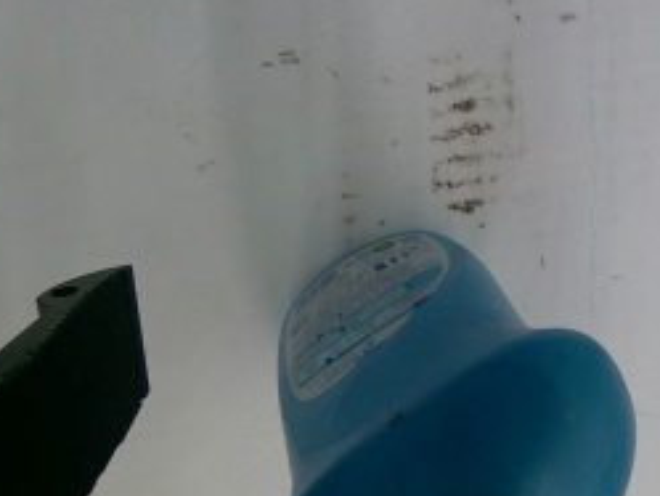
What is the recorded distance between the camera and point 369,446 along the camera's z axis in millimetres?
113

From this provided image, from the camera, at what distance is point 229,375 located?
27.4cm

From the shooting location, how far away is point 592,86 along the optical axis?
258mm

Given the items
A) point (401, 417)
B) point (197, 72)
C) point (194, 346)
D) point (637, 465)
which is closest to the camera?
point (401, 417)

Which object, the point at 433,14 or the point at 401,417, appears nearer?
the point at 401,417

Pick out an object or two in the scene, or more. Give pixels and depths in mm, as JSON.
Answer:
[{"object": "bottle", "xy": [454, 396], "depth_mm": 113}]

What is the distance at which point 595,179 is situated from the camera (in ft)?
0.874

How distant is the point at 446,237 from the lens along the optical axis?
0.260 metres

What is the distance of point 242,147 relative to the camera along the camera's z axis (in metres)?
0.255

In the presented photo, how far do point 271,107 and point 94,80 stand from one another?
75mm

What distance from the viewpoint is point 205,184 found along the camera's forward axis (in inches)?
10.13

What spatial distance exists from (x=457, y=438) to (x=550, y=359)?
0.086ft

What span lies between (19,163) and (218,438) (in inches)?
6.04

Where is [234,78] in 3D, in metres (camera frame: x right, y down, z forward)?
(-0.041, -0.073, 0.250)

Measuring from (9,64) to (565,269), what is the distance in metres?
0.264

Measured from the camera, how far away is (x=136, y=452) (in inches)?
10.91

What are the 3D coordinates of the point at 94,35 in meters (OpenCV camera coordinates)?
(-0.098, -0.089, 0.243)

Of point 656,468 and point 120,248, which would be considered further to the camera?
point 656,468
